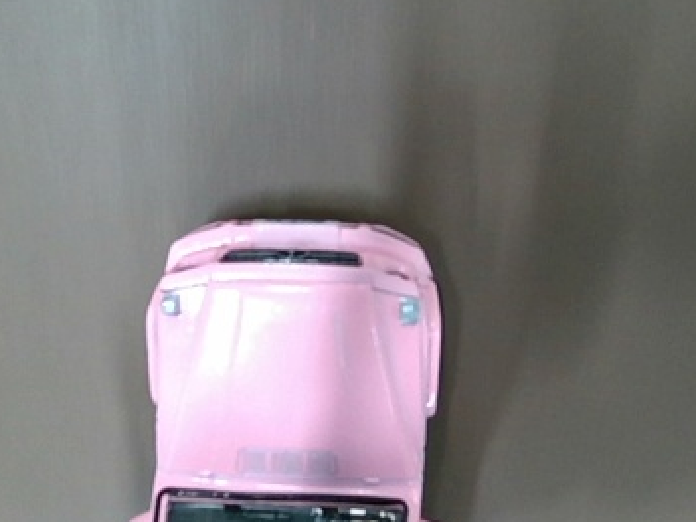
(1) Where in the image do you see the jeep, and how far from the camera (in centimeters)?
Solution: column 287, row 384, 12.6cm
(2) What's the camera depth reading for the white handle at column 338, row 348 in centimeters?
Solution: Not in view.
